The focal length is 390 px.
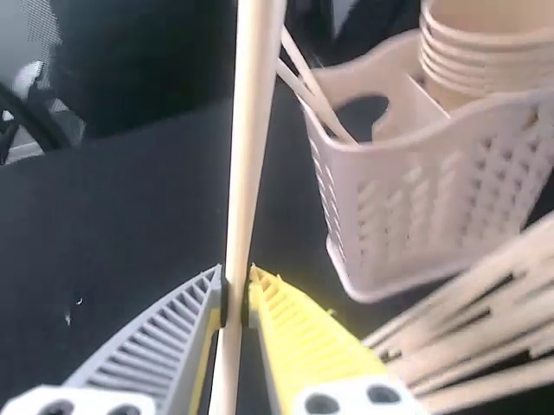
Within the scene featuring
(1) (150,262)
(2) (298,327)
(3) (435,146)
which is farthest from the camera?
(1) (150,262)

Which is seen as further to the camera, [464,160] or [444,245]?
[444,245]

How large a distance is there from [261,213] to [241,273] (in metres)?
0.279

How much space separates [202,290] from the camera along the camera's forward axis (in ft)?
0.386

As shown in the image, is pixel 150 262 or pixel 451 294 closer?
pixel 451 294

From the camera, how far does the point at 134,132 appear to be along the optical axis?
0.561 metres

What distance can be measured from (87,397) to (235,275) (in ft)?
0.194

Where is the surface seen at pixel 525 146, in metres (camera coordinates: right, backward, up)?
(0.149, -0.227, 0.032)

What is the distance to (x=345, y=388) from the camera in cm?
7.5

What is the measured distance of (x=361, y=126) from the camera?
0.458 meters

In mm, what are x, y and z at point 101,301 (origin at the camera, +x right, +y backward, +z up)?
(-156, -373, -93)

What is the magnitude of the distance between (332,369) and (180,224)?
0.351 metres

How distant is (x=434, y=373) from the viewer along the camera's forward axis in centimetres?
27.0

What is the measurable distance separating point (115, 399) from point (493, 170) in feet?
0.787

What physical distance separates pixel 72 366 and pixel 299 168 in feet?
0.935

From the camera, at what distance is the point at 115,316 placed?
0.358m

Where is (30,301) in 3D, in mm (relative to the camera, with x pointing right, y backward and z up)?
(-236, -394, -99)

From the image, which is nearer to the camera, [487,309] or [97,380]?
[97,380]

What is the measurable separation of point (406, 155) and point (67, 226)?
396 millimetres

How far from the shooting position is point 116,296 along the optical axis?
1.224 feet

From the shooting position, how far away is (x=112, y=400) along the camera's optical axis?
0.068m

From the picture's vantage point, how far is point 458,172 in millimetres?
232

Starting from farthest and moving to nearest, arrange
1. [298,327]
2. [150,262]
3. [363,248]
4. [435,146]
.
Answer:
[150,262]
[363,248]
[435,146]
[298,327]
